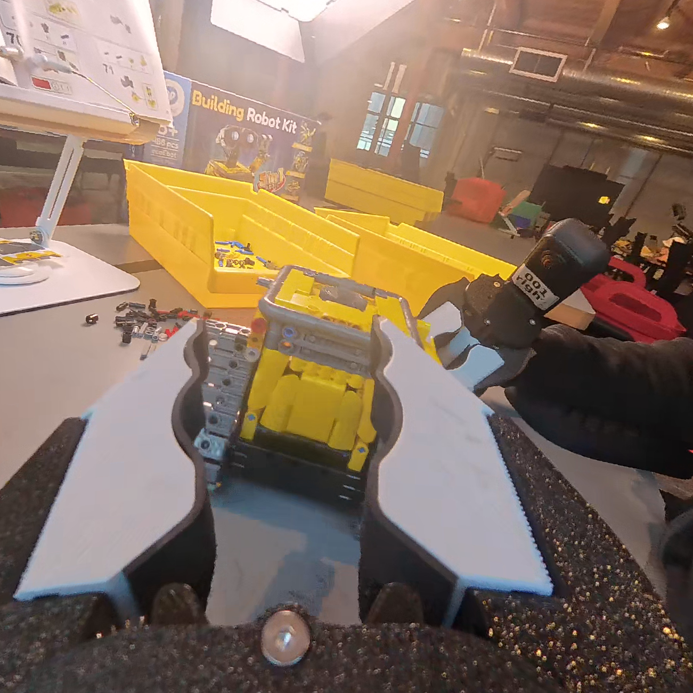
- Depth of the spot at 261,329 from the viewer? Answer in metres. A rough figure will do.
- 0.20 metres.
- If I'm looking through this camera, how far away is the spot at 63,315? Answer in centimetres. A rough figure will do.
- 36 centimetres.
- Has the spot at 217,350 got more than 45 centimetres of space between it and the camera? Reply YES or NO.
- NO.
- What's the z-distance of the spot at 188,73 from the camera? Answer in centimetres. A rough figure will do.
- 65 centimetres.
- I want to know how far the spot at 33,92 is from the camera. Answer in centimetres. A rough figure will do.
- 31 centimetres.
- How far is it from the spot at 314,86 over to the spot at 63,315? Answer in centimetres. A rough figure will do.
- 66 centimetres.
